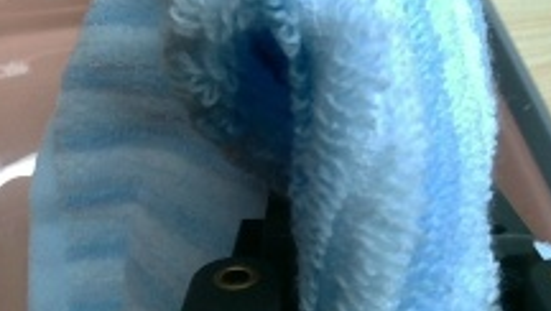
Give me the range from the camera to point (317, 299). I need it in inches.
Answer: About 2.8 inches.
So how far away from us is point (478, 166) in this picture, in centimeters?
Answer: Roughly 7.1 centimeters from the viewpoint.
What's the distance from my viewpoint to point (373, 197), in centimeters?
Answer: The depth is 6.7 centimeters.
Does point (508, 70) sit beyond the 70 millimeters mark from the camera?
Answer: Yes.
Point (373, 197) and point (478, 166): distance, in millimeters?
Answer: They're about 16 millimeters apart.
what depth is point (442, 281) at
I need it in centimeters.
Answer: Roughly 6.7 centimeters.
